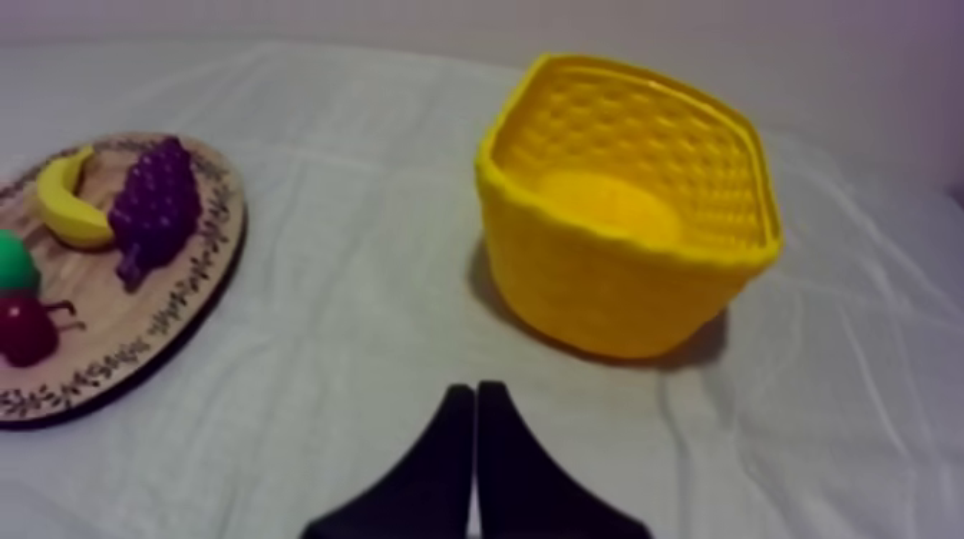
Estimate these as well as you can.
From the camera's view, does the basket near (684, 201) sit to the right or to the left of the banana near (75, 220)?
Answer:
right
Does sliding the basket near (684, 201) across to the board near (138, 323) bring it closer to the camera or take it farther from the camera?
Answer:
closer
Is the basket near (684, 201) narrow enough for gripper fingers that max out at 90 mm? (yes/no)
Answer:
no
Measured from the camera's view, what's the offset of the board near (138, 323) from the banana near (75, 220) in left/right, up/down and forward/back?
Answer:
80 mm right; 70 mm down; 21 mm back
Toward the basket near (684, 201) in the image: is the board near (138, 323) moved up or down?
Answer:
up
